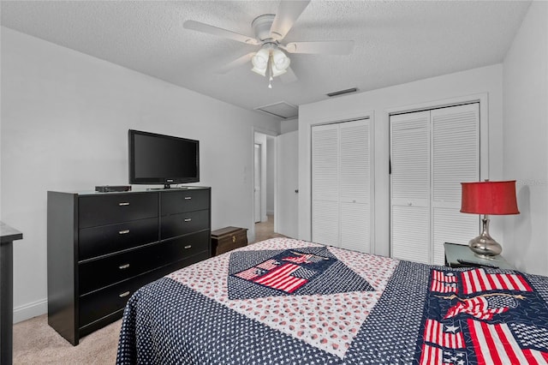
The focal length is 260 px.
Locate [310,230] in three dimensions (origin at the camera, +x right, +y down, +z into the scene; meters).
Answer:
(0.61, 0.80, 4.30)

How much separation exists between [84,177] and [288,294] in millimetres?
2419

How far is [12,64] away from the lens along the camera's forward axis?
2125 millimetres

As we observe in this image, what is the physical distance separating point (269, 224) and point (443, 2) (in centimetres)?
524

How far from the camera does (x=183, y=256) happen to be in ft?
9.19

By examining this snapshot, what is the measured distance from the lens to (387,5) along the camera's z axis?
1.83 m

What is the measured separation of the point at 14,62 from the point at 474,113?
14.9 feet

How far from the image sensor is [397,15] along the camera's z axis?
1.94 meters

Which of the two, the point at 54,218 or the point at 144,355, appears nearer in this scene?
the point at 144,355

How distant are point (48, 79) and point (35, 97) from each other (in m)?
0.21

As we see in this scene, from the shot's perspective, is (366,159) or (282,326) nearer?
(282,326)

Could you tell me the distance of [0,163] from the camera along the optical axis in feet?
6.77

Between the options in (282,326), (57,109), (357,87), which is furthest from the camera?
(357,87)

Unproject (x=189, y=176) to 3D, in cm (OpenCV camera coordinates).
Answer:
(-100, -8, 307)

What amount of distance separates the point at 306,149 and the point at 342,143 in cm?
60

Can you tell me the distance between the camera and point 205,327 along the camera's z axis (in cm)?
98

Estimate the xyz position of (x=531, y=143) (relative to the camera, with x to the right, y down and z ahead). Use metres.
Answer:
(1.85, -0.28, 1.86)

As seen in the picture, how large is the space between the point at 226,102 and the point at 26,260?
3.05 metres

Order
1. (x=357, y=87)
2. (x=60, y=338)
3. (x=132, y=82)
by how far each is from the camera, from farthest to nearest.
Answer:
(x=357, y=87), (x=132, y=82), (x=60, y=338)

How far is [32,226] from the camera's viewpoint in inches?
88.1

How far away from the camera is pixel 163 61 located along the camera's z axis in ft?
8.79

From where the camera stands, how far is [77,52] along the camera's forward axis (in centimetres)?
248

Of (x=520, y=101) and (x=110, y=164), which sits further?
(x=110, y=164)
